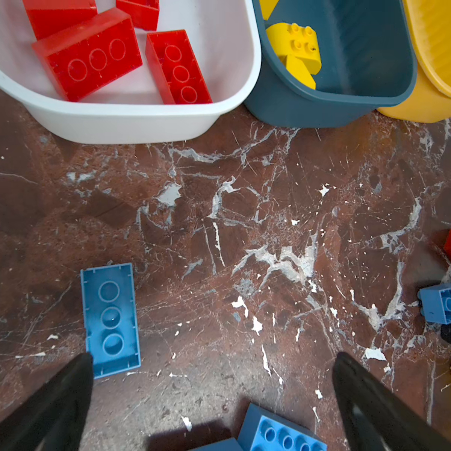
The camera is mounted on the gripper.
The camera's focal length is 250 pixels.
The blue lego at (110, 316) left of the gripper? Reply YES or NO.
YES.

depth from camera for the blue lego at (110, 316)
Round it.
Approx. 0.17m.

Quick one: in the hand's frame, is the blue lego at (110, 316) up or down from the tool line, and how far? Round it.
Down 0.04m.

